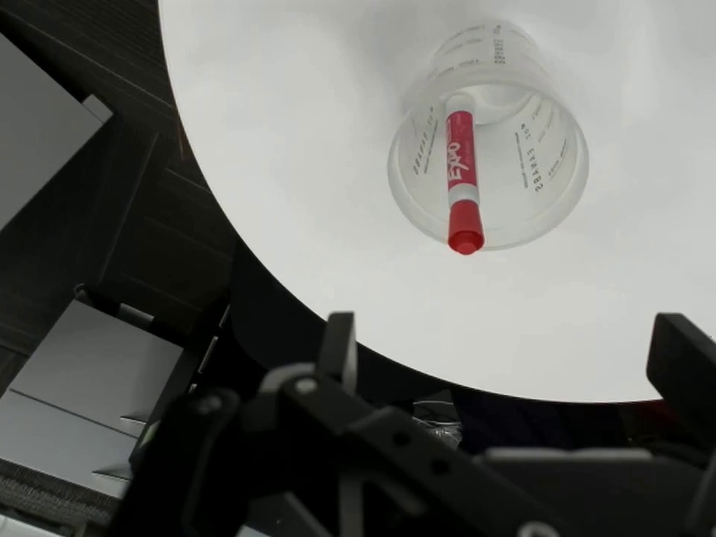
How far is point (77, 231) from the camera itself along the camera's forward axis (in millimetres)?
1437

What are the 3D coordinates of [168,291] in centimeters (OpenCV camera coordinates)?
(-52.2, 6.3, 156.4)

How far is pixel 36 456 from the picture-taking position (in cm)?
130.4

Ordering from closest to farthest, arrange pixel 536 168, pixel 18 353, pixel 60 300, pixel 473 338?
pixel 536 168, pixel 473 338, pixel 60 300, pixel 18 353

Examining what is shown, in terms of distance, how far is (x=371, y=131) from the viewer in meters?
0.368

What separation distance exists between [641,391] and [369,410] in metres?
0.518

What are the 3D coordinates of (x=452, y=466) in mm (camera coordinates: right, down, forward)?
(15, 31, 83)

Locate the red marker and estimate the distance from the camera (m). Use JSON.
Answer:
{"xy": [462, 163], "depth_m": 0.291}

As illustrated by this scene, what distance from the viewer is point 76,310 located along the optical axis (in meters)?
1.549

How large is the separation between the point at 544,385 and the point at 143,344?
51.45 inches

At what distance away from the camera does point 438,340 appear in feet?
1.696

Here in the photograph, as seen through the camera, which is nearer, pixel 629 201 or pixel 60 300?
pixel 629 201

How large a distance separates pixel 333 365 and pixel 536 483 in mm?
54

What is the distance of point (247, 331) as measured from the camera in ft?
3.145

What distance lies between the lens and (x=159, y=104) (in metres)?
1.133

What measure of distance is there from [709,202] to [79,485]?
55.32 inches

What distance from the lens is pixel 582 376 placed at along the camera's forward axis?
0.522 metres

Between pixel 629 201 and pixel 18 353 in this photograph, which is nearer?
pixel 629 201

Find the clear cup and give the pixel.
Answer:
(532, 160)
